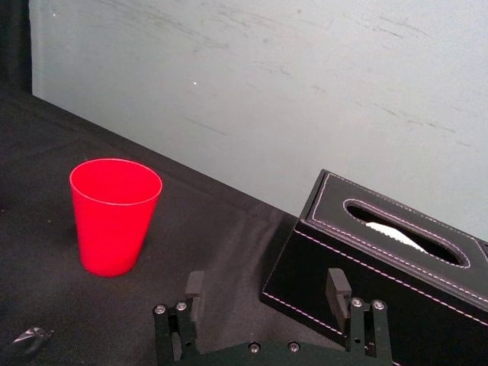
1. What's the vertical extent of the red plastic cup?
It's 8.3 cm tall.
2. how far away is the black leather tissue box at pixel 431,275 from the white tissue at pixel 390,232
Approximately 6.8 cm.
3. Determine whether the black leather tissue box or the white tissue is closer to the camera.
The closer one is the black leather tissue box.
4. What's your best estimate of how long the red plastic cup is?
It measures roughly 9.3 cm.
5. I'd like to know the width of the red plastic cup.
It's about 5.6 cm across.
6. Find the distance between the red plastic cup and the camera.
Looks like 26.8 cm.
